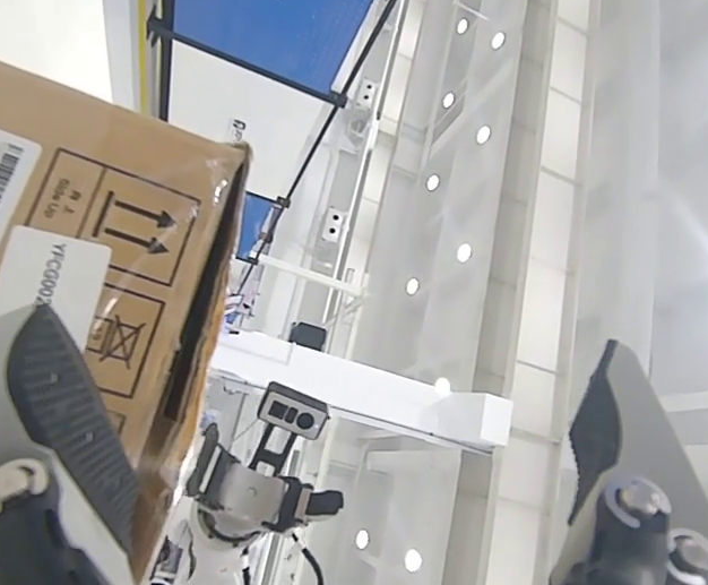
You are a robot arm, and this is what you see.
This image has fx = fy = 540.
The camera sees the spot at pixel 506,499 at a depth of 5.19 metres.
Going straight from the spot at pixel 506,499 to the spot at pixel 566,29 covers 5.02 metres.
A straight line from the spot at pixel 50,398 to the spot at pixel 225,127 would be 3.73 metres long.
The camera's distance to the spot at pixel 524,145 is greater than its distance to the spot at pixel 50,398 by 6.32 metres.
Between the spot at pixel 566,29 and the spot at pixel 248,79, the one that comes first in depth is the spot at pixel 248,79.
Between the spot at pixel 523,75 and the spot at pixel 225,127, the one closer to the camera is the spot at pixel 225,127.
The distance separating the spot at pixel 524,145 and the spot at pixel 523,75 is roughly 0.81 metres.
